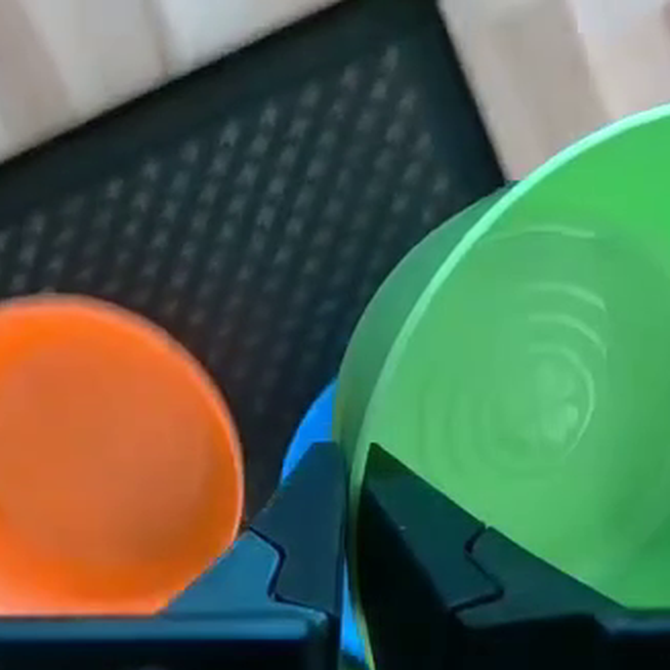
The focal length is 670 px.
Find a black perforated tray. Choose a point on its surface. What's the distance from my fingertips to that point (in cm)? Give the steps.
Where the fingertips would meet: pixel (362, 478), depth ≈ 10.9 cm
Black perforated tray: pixel (228, 207), depth ≈ 24.7 cm
Forward = object depth − fingertip depth = 24.7 − 10.9 = 13.8 cm
Right of the fingertips ≈ -3.6 cm
Down from the fingertips ≈ -7.7 cm
Total distance = √(forward² + right² + down²) = √(13.8² + (-3.6)² + (-7.7)²) = 16.2 cm
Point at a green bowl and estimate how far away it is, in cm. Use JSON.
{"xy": [652, 355], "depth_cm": 14.5}
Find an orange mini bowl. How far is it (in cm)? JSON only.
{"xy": [64, 464], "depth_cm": 25.6}
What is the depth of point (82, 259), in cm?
25.2
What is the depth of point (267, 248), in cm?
24.9
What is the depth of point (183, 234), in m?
0.249
